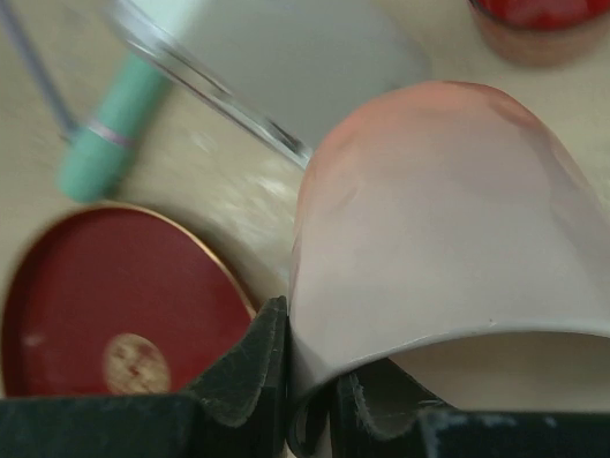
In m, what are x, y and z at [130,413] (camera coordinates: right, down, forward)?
(-0.012, 0.012, 0.033)

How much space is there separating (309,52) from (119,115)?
22.3cm

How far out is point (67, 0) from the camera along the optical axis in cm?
45.2

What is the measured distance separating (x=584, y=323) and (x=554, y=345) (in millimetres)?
62

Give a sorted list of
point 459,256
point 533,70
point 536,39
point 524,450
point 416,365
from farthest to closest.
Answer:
1. point 533,70
2. point 536,39
3. point 416,365
4. point 459,256
5. point 524,450

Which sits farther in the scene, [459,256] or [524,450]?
[459,256]

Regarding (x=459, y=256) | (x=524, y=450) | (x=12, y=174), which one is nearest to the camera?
(x=524, y=450)

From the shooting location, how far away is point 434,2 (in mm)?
328

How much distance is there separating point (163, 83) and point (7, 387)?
1.083ft

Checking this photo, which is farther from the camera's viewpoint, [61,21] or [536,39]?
[61,21]

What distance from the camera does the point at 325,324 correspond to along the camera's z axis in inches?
4.11

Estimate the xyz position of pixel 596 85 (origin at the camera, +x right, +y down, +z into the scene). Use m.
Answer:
(0.172, -0.084, 0.294)

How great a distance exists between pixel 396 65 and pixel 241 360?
0.755 feet

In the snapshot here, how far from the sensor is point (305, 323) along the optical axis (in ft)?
0.36

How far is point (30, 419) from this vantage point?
3.3 cm

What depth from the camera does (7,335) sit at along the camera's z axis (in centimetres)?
48.0

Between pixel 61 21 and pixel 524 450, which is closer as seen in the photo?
pixel 524 450

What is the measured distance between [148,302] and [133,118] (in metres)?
0.15

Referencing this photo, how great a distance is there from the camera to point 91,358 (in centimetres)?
46.1

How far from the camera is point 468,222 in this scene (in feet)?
0.34

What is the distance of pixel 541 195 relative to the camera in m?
0.11

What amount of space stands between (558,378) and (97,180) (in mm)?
368

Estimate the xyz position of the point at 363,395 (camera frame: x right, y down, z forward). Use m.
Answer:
(0.009, 0.027, 0.079)
